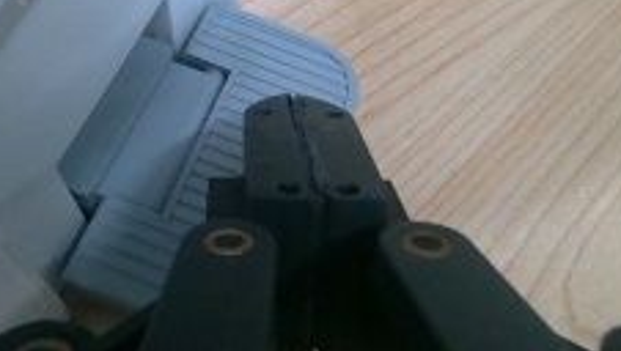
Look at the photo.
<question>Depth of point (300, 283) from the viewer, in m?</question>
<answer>0.082m</answer>
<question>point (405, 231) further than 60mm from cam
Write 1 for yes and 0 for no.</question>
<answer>1</answer>
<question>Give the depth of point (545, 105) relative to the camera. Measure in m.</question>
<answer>0.146m</answer>
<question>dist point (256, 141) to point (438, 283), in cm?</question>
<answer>3.6cm</answer>
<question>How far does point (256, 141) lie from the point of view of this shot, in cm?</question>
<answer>9.0cm</answer>
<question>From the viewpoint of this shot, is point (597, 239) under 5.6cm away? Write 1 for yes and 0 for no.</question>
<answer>0</answer>
